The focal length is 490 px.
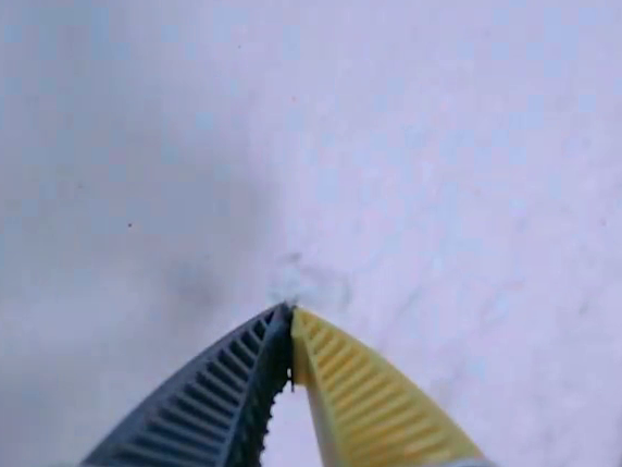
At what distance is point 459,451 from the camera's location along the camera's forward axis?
0.085 m

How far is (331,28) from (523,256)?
9.3 cm

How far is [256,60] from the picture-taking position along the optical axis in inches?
5.96

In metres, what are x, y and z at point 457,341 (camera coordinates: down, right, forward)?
(0.034, 0.046, 0.153)

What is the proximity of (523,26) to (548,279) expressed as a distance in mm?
79

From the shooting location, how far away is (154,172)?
151mm

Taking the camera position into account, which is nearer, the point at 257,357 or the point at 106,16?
the point at 257,357

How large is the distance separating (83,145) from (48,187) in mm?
16

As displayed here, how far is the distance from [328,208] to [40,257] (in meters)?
0.088

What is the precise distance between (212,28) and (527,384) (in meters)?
0.147

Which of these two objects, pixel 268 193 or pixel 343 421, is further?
pixel 268 193

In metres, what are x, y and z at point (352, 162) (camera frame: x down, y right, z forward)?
(-0.022, 0.013, 0.152)

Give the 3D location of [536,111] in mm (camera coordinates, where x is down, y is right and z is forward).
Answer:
(-38, 71, 154)

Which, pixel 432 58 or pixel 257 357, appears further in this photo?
pixel 432 58

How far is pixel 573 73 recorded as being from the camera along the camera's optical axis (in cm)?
15.4

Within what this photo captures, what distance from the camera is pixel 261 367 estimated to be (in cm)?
10.7

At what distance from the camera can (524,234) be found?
0.504 ft

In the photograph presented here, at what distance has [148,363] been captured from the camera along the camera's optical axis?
0.150 meters

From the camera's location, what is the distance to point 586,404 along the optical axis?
15.4 cm

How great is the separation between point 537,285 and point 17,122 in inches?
6.57

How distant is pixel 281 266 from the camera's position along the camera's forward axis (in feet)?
0.497
